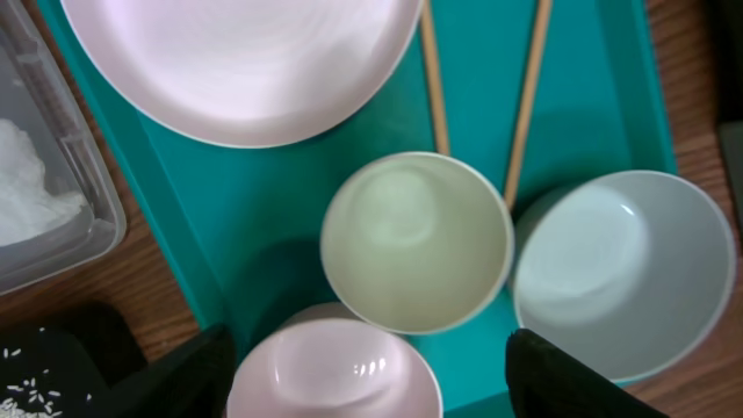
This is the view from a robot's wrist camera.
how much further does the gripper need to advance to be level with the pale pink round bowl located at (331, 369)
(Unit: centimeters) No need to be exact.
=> Roughly 11 cm ahead of the tips.
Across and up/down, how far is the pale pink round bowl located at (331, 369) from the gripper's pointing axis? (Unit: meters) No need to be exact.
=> Move the gripper 0.03 m to the left and 0.14 m down.
